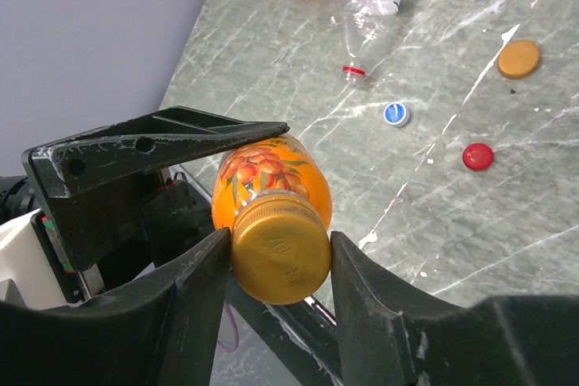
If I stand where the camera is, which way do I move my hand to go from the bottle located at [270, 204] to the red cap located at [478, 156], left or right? right
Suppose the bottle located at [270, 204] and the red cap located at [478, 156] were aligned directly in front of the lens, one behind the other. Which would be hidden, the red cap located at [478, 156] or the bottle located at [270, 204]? the red cap
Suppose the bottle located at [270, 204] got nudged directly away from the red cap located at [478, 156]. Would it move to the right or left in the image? left
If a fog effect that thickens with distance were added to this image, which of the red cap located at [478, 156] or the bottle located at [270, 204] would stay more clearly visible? the bottle
